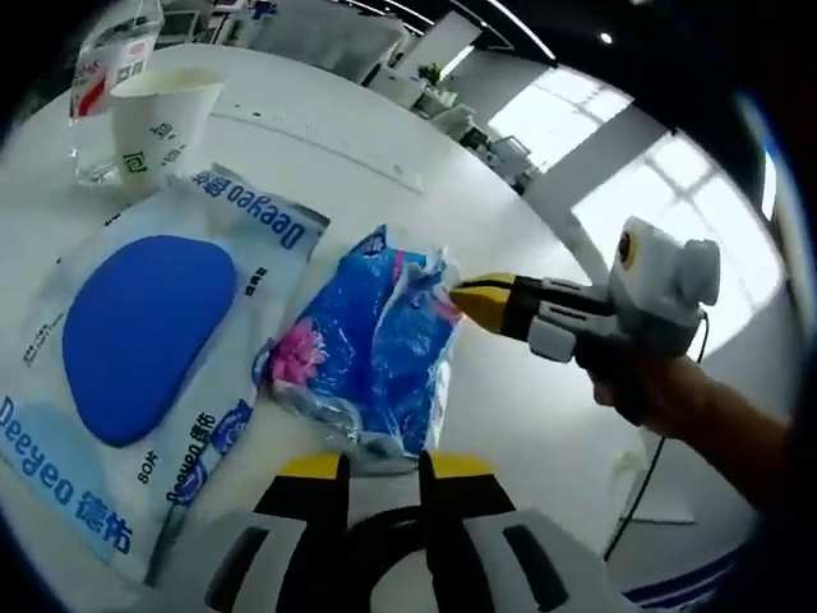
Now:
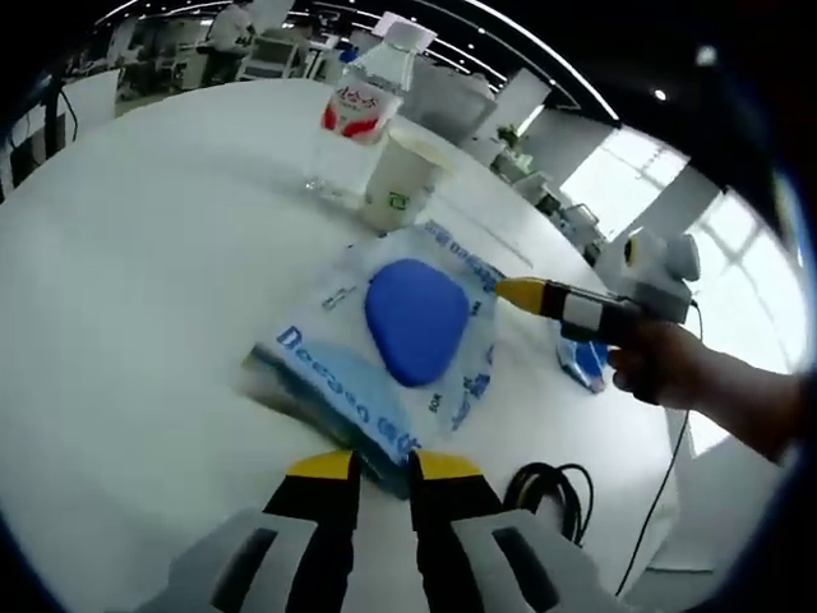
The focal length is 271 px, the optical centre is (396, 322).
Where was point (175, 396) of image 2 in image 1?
out of view
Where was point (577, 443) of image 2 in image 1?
hidden
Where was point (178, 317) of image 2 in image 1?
out of view
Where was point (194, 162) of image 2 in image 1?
out of view
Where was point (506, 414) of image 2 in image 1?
hidden
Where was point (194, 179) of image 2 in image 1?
out of view
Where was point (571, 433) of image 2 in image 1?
hidden
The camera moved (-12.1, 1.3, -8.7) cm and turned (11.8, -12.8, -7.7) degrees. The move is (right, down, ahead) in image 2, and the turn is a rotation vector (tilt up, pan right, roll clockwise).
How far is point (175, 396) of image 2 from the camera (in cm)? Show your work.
Same point in image 1: out of view, so can't triangulate
Depth by eye ≈ 10.0 cm
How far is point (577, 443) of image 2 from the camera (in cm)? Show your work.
Same point in image 1: hidden, so can't triangulate
Depth by eye ≈ 20.3 cm
